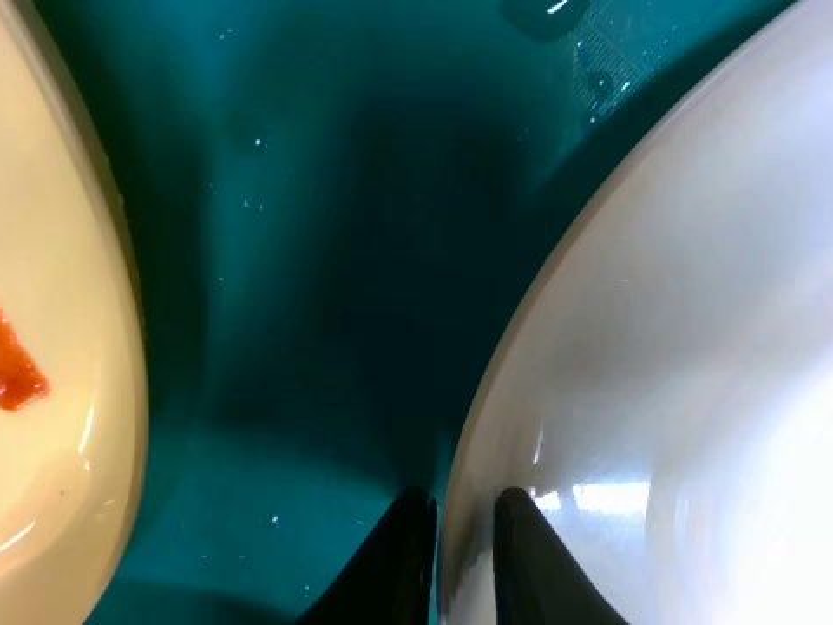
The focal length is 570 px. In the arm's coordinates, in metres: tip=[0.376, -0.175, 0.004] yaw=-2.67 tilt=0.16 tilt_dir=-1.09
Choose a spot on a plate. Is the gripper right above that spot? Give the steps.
Plate: pixel (23, 462)
Spot straight below the gripper: (458, 501)
Offset right in the image ≈ -0.074 m
Offset up in the image ≈ 0.007 m
Image right, in the arm's axes = (cos(yaw), sin(yaw)) = (cos(-2.67), sin(-2.67)) = (-0.891, -0.454)
Image up, in the arm's axes = (-sin(yaw), cos(yaw)) = (0.454, -0.891)
Move = offset right × image right + offset up × image up = -0.074 × (-0.891, -0.454) + 0.007 × (0.454, -0.891) = (0.069, 0.027) m
Goal = tip + move = (0.376, -0.175) + (0.069, 0.027) = (0.445, -0.148) m
Distance to move = √(0.069² + 0.027²) = 0.074 m
Lined up (within 0.02 m)? 0.074 ≥ 0.02, so no
